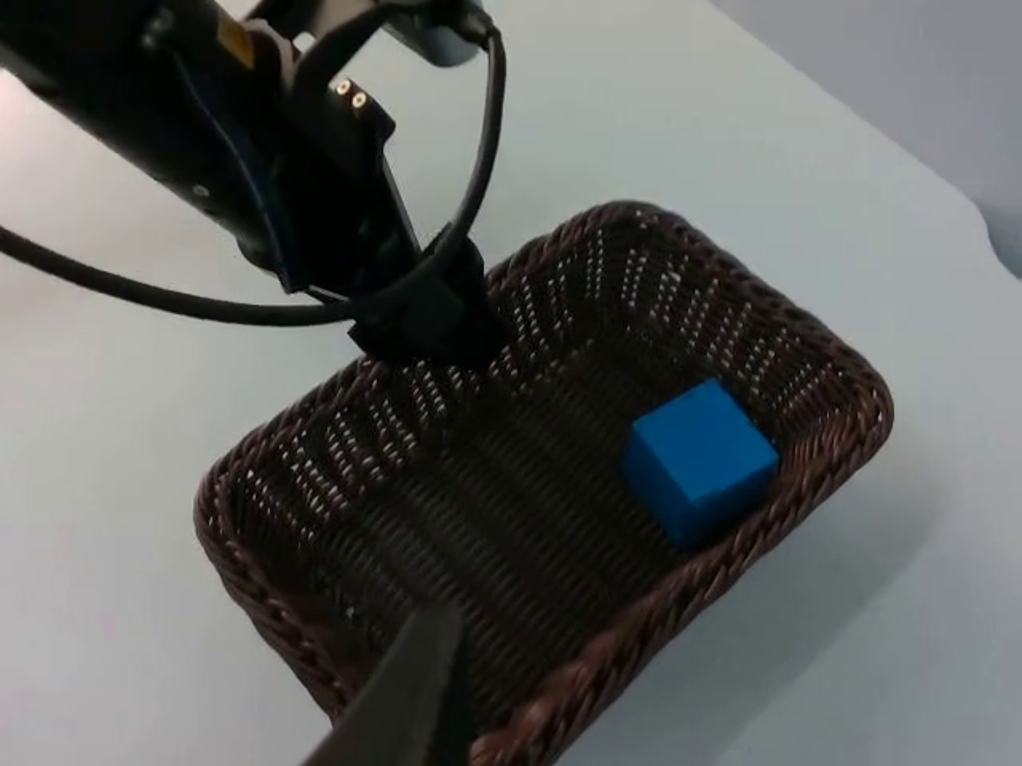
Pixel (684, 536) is 3 centimeters above the table.
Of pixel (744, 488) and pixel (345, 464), pixel (744, 488) is higher.
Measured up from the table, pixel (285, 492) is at 4 centimeters.
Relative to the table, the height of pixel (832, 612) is 0 centimeters.
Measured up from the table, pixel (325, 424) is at 6 centimeters.
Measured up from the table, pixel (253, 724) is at 0 centimeters.
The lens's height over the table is 45 centimeters.
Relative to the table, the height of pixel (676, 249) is 6 centimeters.
